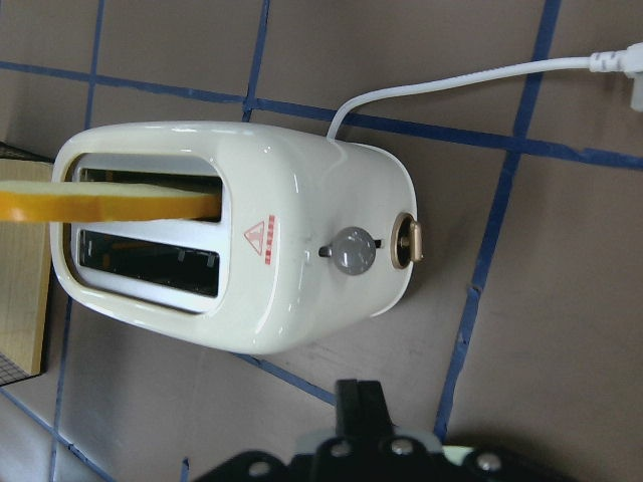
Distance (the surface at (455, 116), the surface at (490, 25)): 65 millimeters
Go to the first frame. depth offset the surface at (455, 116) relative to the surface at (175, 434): -169 millimeters
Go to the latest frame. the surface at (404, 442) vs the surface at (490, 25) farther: the surface at (490, 25)
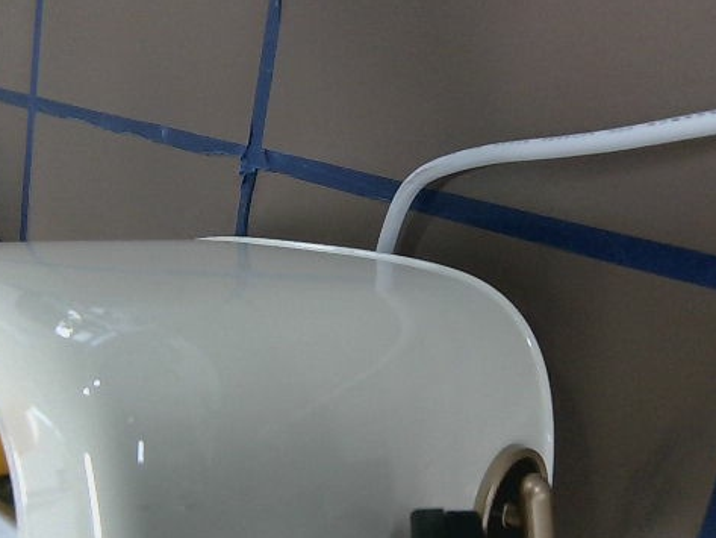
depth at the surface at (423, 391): 182 millimeters
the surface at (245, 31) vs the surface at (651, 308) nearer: the surface at (651, 308)
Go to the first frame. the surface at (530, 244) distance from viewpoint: 318 millimeters
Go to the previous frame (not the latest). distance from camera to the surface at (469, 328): 342 millimeters
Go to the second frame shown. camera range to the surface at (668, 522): 212 millimeters
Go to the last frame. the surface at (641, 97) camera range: 216 millimeters
